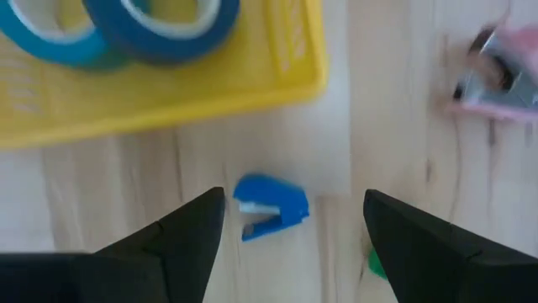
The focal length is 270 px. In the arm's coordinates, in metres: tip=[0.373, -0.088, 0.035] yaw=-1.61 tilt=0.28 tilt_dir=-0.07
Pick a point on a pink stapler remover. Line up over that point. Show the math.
Pink stapler remover: pixel (496, 93)
Spot straight below the gripper: (288, 182)
Offset right in the image ≈ 0.101 m
Offset up in the image ≈ 0.046 m
Image right, in the arm's axes = (cos(yaw), sin(yaw)) = (cos(-1.61), sin(-1.61)) = (-0.039, -0.999)
Image up, in the arm's axes = (-sin(yaw), cos(yaw)) = (0.999, -0.039)
Move = offset right × image right + offset up × image up = 0.101 × (-0.039, -0.999) + 0.046 × (0.999, -0.039) = (0.042, -0.103) m
Target = tip + move = (0.373, -0.088) + (0.042, -0.103) = (0.415, -0.191) m
Distance to move = √(0.042² + (-0.103)²) = 0.111 m
Lined up before the move (within 0.02 m)? 0.111 ≥ 0.02, so no
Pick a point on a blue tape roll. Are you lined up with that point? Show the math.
Blue tape roll: pixel (77, 49)
Spot straight below the gripper: (288, 182)
Offset right in the image ≈ -0.096 m
Offset up in the image ≈ 0.063 m
Image right, in the arm's axes = (cos(yaw), sin(yaw)) = (cos(-1.61), sin(-1.61)) = (-0.039, -0.999)
Image up, in the arm's axes = (-sin(yaw), cos(yaw)) = (0.999, -0.039)
Move = offset right × image right + offset up × image up = -0.096 × (-0.039, -0.999) + 0.063 × (0.999, -0.039) = (0.067, 0.093) m
Target = tip + move = (0.373, -0.088) + (0.067, 0.093) = (0.440, 0.005) m
Distance to move = √(0.067² + 0.093²) = 0.115 m
Lined up (within 0.02 m)? 0.115 ≥ 0.02, so no
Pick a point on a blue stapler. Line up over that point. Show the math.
Blue stapler: pixel (266, 194)
Spot straight below the gripper: (288, 182)
Offset right in the image ≈ -0.012 m
Offset up in the image ≈ -0.005 m
Image right, in the arm's axes = (cos(yaw), sin(yaw)) = (cos(-1.61), sin(-1.61)) = (-0.039, -0.999)
Image up, in the arm's axes = (-sin(yaw), cos(yaw)) = (0.999, -0.039)
Move = offset right × image right + offset up × image up = -0.012 × (-0.039, -0.999) + (-0.005) × (0.999, -0.039) = (-0.005, 0.012) m
Target = tip + move = (0.373, -0.088) + (-0.005, 0.012) = (0.368, -0.076) m
Distance to move = √((-0.005)² + 0.012²) = 0.013 m
Lined up before the move (within 0.02 m)? 0.013 < 0.02, so yes
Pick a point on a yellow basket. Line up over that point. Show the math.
Yellow basket: pixel (64, 103)
Spot straight below the gripper: (288, 182)
Offset right in the image ≈ -0.122 m
Offset up in the image ≈ 0.041 m
Image right, in the arm's axes = (cos(yaw), sin(yaw)) = (cos(-1.61), sin(-1.61)) = (-0.039, -0.999)
Image up, in the arm's axes = (-sin(yaw), cos(yaw)) = (0.999, -0.039)
Move = offset right × image right + offset up × image up = -0.122 × (-0.039, -0.999) + 0.041 × (0.999, -0.039) = (0.046, 0.120) m
Target = tip + move = (0.373, -0.088) + (0.046, 0.120) = (0.419, 0.032) m
Distance to move = √(0.046² + 0.120²) = 0.129 m
Lined up before the move (within 0.02 m)? 0.129 ≥ 0.02, so no
